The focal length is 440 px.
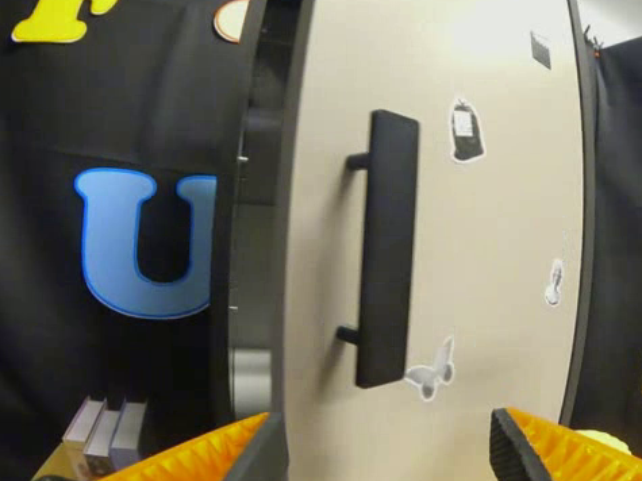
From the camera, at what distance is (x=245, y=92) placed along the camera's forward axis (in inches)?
13.83

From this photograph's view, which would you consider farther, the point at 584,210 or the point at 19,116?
the point at 19,116

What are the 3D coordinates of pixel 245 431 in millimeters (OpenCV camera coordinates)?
(-29, 79, 142)

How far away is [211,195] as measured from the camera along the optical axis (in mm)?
820

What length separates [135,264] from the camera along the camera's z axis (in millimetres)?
777

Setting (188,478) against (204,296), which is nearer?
(188,478)

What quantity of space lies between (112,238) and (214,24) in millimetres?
561

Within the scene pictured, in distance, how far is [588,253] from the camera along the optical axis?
406 mm

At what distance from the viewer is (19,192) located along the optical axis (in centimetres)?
70.3

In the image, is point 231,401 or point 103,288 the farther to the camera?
point 103,288

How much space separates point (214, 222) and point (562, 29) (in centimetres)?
44.0

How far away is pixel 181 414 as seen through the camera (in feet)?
2.631

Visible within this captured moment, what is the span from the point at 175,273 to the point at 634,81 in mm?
1476

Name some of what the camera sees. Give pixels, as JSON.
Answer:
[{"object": "tall dark-framed cabinet", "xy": [260, 166]}, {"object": "long black bar handle", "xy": [381, 250]}]

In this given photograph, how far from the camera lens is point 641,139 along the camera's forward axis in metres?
1.020

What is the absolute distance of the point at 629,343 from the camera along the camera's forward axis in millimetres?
959

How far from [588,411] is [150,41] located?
62.40 inches

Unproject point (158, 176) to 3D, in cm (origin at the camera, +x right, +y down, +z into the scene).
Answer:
(-31.8, -13.5, 79.1)
